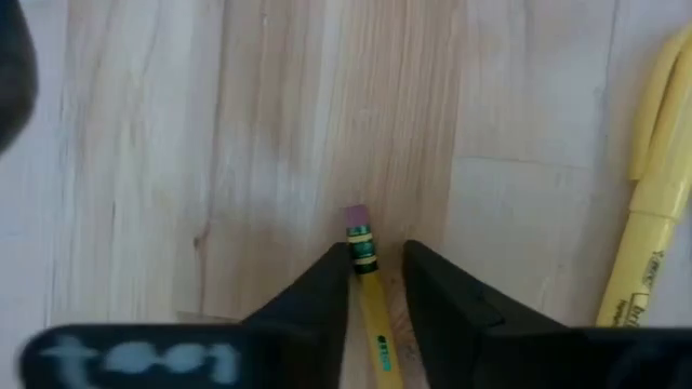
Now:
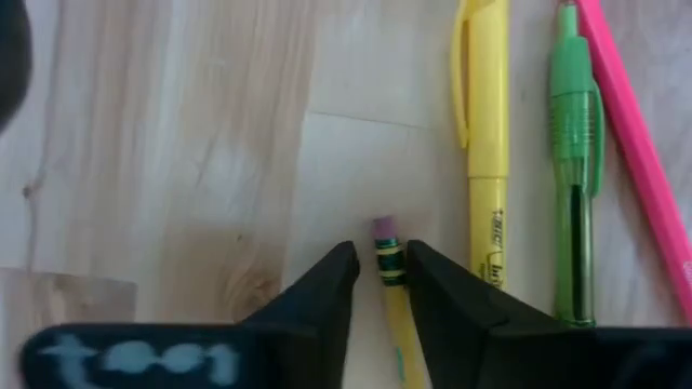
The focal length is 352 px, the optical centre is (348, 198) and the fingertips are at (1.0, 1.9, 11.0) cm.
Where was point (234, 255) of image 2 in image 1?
[388, 299]
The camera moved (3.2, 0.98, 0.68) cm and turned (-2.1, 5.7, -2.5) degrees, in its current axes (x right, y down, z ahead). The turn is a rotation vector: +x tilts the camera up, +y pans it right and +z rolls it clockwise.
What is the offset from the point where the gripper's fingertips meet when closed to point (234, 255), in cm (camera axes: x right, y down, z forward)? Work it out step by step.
In image 1: (388, 299)
Lens distortion: small
Corrected for the turn = (388, 299) rotated by (2.1, -5.7, 2.5) degrees = (349, 286)
Parallax in x = 349 - 234 = 115 px
Pixels from centre = 349 - 348 = 1 px
Depth = (focal length · move right - pixels from centre · move ahead) / parallax = (352 · 3.2 - 1 · 0.68) / 115 = (1126.4 - 0.68) / 115 = 1125.72 / 115 = 9.8 cm
Right of the camera = (x - centre x) · depth / focal length = (234 - 348) · 9.8 / 352 = -3.2 cm
Down from the camera = (y - centre y) · depth / focal length = (255 - 198) · 9.8 / 352 = 1.6 cm
Offset = (right, down, depth) - fingertips = (-3.2, 1.6, 9.8) - (1.0, 1.9, 11.0) = (-4.2, -0.3, -1.2) cm
Between the fingers? maybe
